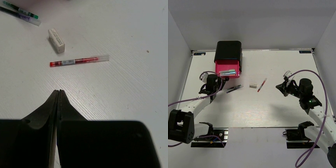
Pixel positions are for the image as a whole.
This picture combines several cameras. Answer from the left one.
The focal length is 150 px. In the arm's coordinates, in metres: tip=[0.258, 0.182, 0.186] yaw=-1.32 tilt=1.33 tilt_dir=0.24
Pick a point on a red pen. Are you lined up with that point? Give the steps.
Red pen: at (78, 61)
Going straight down, the gripper lands at: (60, 121)
Error right in the image ≈ 0.039 m
Error up in the image ≈ 0.135 m
Image right, in the arm's axes = (cos(yaw), sin(yaw)) = (cos(-1.32), sin(-1.32)) = (0.248, -0.969)
Image up, in the arm's axes = (-sin(yaw), cos(yaw)) = (0.969, 0.248)
Move = error right × image right + error up × image up = 0.039 × (0.248, -0.969) + 0.135 × (0.969, 0.248) = (0.140, -0.004) m
Goal = tip + move = (0.258, 0.182) + (0.140, -0.004) = (0.398, 0.178) m
Length of the move = √(0.140² + (-0.004)²) = 0.140 m
Lined up (within 0.02 m)? 0.140 ≥ 0.02, so no
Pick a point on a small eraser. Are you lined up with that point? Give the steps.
Small eraser: at (56, 40)
Going straight down, the gripper lands at: (60, 121)
Error right in the image ≈ -0.011 m
Error up in the image ≈ 0.174 m
Image right, in the arm's axes = (cos(yaw), sin(yaw)) = (cos(-1.32), sin(-1.32)) = (0.248, -0.969)
Image up, in the arm's axes = (-sin(yaw), cos(yaw)) = (0.969, 0.248)
Move = error right × image right + error up × image up = -0.011 × (0.248, -0.969) + 0.174 × (0.969, 0.248) = (0.166, 0.054) m
Goal = tip + move = (0.258, 0.182) + (0.166, 0.054) = (0.424, 0.236) m
Length of the move = √(0.166² + 0.054²) = 0.175 m
Lined up (within 0.02 m)? 0.175 ≥ 0.02, so no
